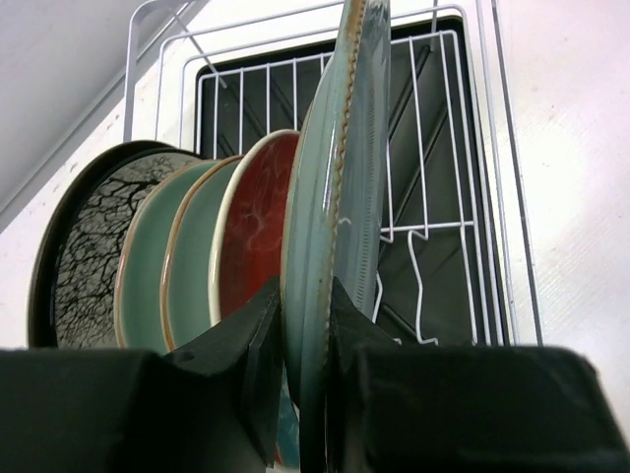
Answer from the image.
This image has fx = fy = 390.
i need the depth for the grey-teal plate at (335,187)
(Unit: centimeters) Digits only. 10.3
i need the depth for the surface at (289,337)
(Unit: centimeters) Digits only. 10.5
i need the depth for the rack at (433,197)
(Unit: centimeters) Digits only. 36.4
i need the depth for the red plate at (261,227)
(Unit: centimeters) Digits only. 20.5
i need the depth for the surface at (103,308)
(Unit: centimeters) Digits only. 22.6
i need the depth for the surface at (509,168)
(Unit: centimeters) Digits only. 37.9
